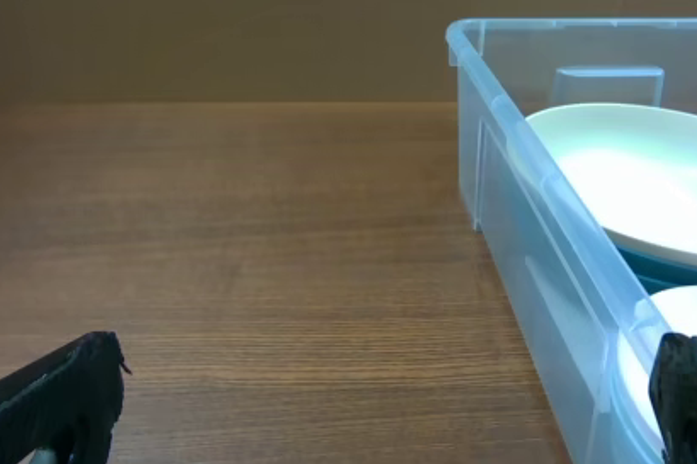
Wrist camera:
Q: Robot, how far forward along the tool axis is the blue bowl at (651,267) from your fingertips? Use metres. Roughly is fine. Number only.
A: 0.16
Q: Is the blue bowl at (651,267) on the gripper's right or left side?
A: right
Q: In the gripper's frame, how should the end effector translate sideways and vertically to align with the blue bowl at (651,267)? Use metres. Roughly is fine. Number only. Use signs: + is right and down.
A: [0.13, 0.10]
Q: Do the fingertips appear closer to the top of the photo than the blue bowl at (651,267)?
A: no
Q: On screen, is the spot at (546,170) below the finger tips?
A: no
